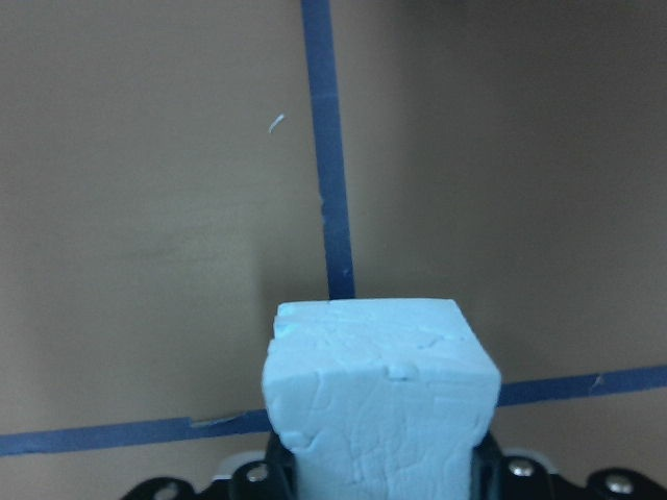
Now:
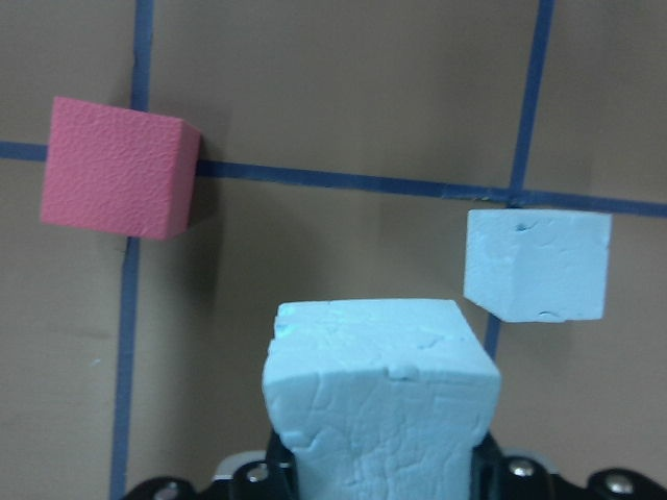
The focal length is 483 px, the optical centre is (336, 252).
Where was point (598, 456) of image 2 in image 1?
out of view
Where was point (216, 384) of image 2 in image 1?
[474, 148]
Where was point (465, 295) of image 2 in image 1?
out of view
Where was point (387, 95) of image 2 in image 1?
out of view
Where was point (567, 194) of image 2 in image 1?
out of view
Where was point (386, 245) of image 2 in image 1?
out of view
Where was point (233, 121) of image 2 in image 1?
out of view
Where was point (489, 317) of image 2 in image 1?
out of view
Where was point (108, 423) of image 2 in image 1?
[305, 239]
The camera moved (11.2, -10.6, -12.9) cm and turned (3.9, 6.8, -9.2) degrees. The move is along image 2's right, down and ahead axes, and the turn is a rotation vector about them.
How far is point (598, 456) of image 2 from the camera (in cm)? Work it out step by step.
Same point in image 1: out of view, so can't triangulate
Depth by eye ≈ 36.1 cm
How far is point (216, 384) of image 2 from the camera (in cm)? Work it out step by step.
Same point in image 1: (474, 148)
Lens distortion: small
Without the rotation = (474, 148) rotated by (-3.9, -6.8, 9.2) degrees = (424, 202)
Shift in x = 424 − 216 = 208 px
Pixels from centre = 424 − 336 = 88 px
Depth = (focal length × move right − pixels from centre × move ahead) / shift = (483 × 11.2 − 88 × (-12.9)) / 208 = (5409.6 − (-1135.2)) / 208 = 6544.8 / 208 = 31.5 cm
